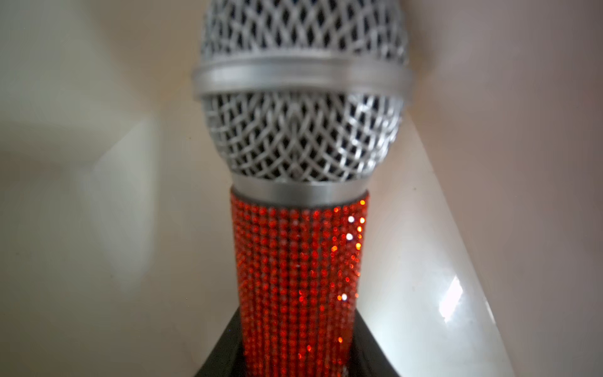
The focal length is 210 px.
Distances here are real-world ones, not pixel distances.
The direct distance between the point at (380, 361) and the point at (263, 357) works out to 0.03 meters.
The direct distance between the point at (347, 332) and the point at (267, 304) works out to 0.03 meters.
The direct distance between the point at (338, 293) and the point at (216, 355) works out to 0.04 meters.
The point at (216, 355) is at a depth of 0.06 meters.
Measured from the camera, the point at (263, 357) is 0.06 meters away.
The scene depth at the point at (347, 332) is 0.06 meters.
The scene depth at the point at (380, 361) is 0.06 meters.
